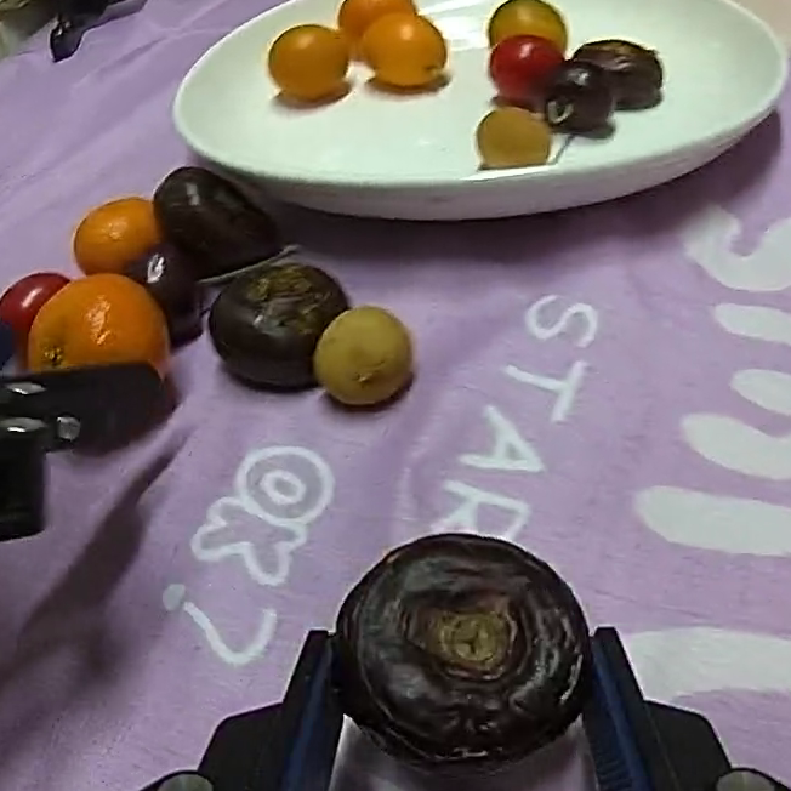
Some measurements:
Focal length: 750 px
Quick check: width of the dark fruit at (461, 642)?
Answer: Around 39 millimeters
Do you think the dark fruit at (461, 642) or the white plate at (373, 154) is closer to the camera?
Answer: The dark fruit
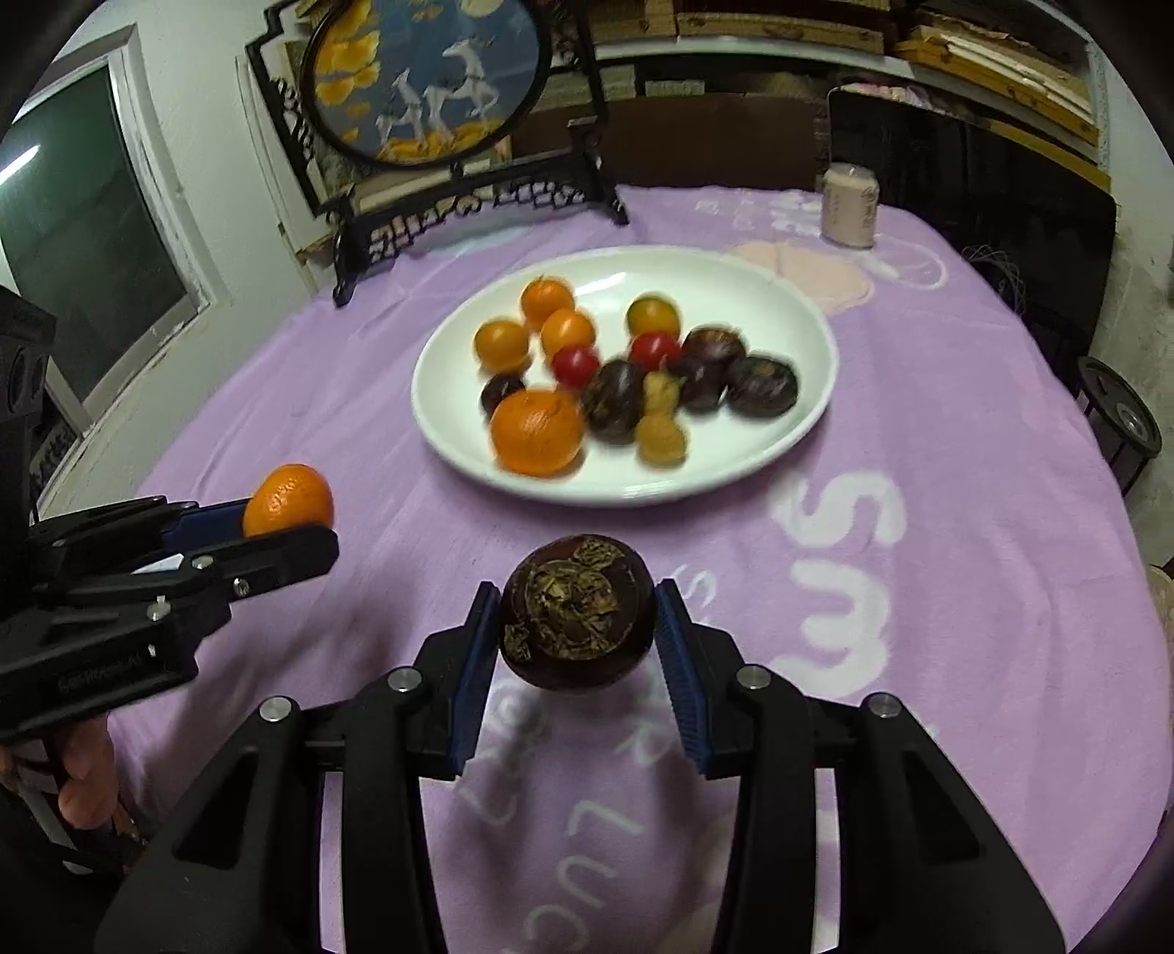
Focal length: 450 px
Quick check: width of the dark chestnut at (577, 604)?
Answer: Around 39 millimeters
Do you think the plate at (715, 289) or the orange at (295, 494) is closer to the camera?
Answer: The orange
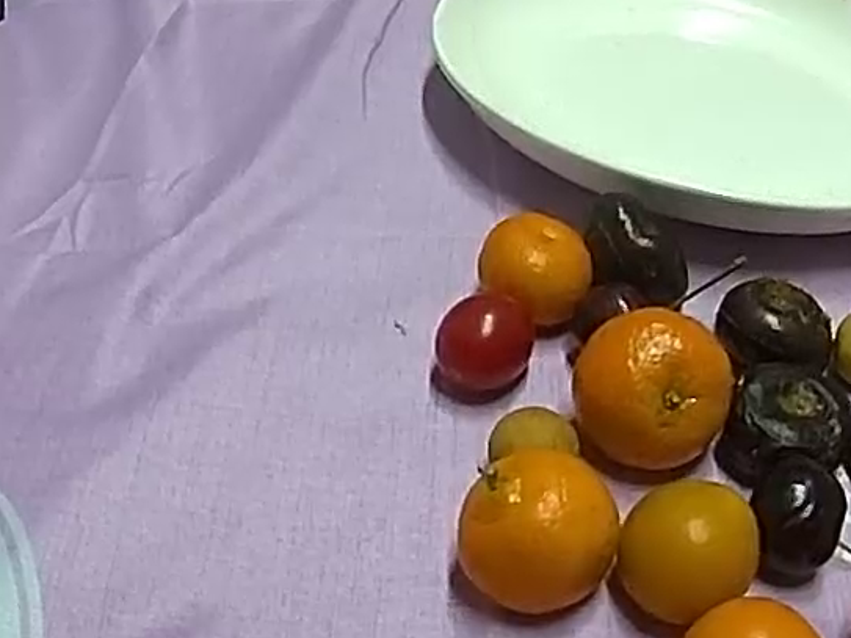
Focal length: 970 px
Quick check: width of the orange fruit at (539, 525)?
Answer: Around 39 millimeters
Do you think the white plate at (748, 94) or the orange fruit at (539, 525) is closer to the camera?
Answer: The orange fruit
